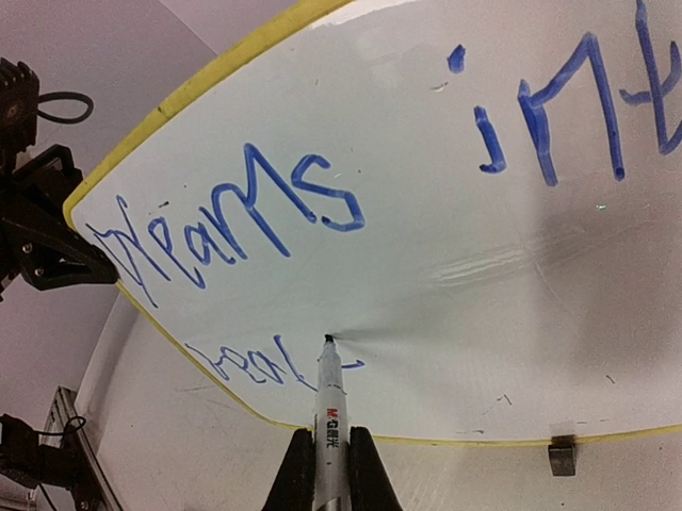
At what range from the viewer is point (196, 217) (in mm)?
128

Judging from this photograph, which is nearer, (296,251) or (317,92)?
(317,92)

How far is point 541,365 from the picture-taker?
0.121m

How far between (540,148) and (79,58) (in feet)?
2.414

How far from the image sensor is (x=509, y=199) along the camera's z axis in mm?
84

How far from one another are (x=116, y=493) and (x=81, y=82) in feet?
2.189

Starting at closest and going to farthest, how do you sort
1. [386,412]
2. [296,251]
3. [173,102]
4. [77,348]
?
[173,102], [296,251], [386,412], [77,348]

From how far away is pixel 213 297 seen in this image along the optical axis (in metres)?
0.162

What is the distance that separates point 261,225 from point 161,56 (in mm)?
701

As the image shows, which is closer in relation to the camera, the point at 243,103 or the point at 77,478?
the point at 243,103

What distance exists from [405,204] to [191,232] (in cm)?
8.4

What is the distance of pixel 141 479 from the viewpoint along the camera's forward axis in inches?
13.73

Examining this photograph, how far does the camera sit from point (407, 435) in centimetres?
19.8

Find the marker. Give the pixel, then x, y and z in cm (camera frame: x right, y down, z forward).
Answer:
(327, 394), at (-0.2, 4.4, 11.4)

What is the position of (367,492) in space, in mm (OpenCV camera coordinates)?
(7, 51, 68)

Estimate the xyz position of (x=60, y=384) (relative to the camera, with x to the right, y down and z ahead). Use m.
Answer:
(-0.521, 0.243, 0.539)

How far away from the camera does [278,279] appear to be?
13.7cm

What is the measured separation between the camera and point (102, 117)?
0.548 metres
